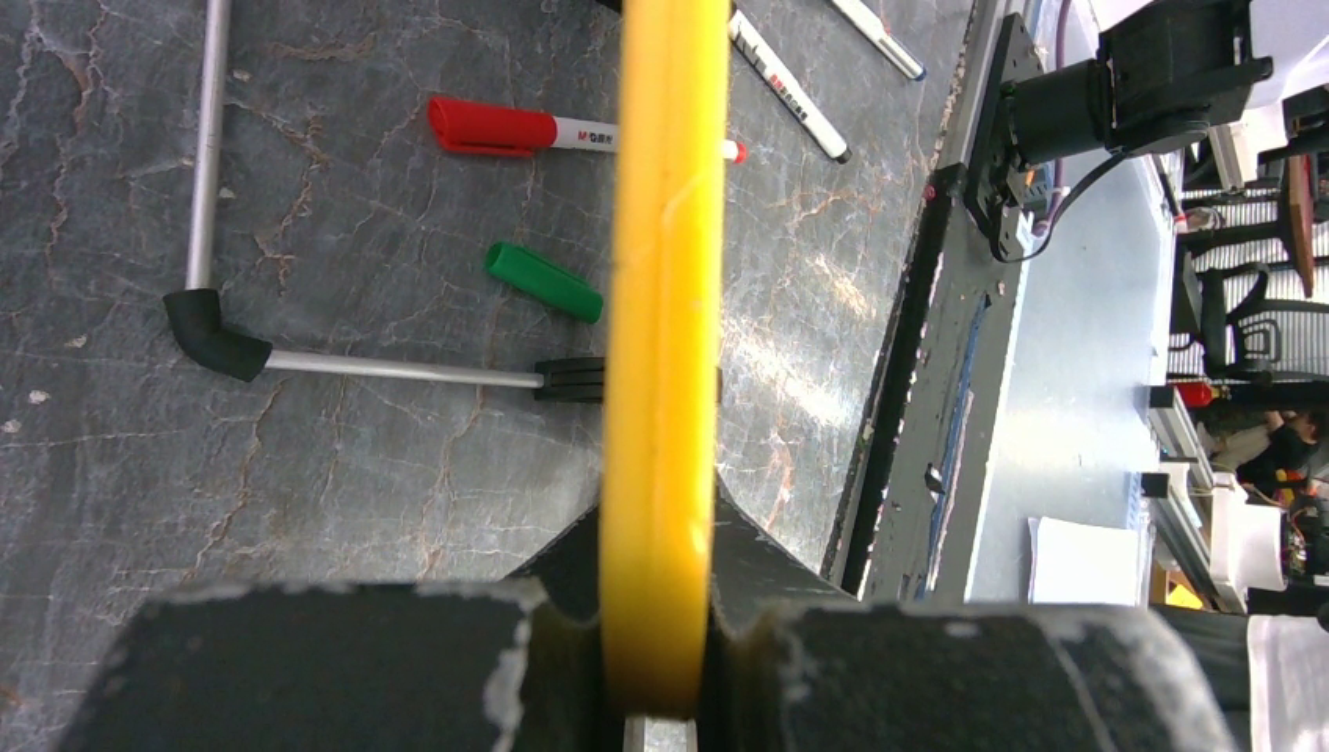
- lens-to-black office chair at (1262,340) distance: 3.396 m
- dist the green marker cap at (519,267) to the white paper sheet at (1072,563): 0.574 m
